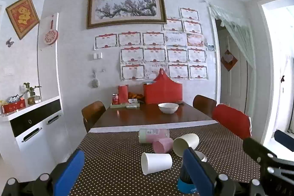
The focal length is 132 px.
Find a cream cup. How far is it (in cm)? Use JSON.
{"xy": [186, 143], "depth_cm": 44.4}
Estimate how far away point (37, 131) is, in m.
1.037
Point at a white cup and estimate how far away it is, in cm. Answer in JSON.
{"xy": [156, 162], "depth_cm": 37.7}
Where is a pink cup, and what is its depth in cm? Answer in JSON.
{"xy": [163, 145], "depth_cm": 47.3}
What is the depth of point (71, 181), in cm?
7.9
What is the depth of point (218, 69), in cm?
143.7
